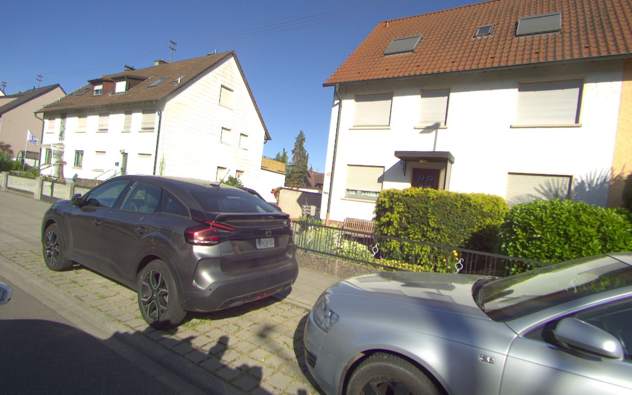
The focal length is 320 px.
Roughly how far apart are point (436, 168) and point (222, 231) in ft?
31.2

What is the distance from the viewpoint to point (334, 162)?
1309cm

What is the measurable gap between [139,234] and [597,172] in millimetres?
11129

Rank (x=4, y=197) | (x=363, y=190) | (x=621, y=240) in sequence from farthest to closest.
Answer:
(x=4, y=197) → (x=363, y=190) → (x=621, y=240)

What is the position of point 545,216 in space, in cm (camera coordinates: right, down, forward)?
(346, 14, 493)

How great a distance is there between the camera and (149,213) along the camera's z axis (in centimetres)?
361

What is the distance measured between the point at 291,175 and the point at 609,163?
39.2 metres

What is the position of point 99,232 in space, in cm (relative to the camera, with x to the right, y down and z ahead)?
(-265, 31, 396)

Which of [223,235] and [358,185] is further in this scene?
[358,185]

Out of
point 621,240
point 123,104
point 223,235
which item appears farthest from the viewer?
point 123,104

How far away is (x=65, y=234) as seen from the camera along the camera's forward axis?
4.47m

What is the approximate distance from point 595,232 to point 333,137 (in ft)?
32.0

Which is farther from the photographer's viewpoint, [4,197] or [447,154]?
[4,197]

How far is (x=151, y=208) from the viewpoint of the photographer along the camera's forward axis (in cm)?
391

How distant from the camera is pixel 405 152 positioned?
10.6m

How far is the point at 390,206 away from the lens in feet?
23.3

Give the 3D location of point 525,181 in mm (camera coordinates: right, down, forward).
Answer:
(6290, -732, 9833)

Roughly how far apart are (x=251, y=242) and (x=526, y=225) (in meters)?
4.31

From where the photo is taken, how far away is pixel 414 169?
11.6 meters

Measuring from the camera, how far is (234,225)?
130 inches

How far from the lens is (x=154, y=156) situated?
19.6 m

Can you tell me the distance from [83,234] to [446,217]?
237 inches

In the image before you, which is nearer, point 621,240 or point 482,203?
point 621,240
